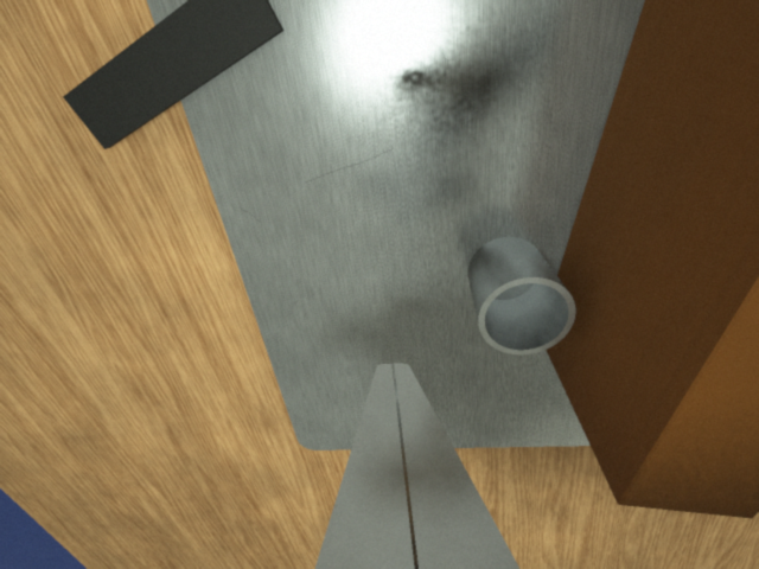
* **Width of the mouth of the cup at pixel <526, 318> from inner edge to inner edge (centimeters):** 4.1
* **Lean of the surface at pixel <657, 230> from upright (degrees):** 0
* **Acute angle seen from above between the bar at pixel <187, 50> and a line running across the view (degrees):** 27
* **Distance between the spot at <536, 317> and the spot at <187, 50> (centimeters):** 23.1
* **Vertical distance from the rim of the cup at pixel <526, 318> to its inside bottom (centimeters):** 4.9
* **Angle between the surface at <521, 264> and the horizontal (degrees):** 89
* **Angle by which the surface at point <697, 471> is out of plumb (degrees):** 90
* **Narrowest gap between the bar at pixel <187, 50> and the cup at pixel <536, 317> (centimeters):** 15.5
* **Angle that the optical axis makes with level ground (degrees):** 60
